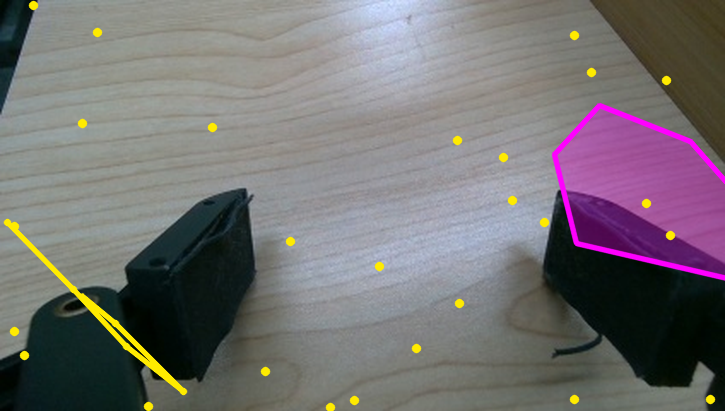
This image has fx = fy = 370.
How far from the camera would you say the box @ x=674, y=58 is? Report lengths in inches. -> 4.8
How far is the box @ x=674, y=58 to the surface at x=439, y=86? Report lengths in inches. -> 3.0
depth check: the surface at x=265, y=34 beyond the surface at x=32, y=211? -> yep
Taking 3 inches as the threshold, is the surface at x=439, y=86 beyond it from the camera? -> yep
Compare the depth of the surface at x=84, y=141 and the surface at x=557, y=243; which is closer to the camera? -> surface at x=557, y=243
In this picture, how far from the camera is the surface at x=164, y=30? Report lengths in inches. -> 5.7
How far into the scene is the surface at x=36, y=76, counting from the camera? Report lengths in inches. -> 5.3
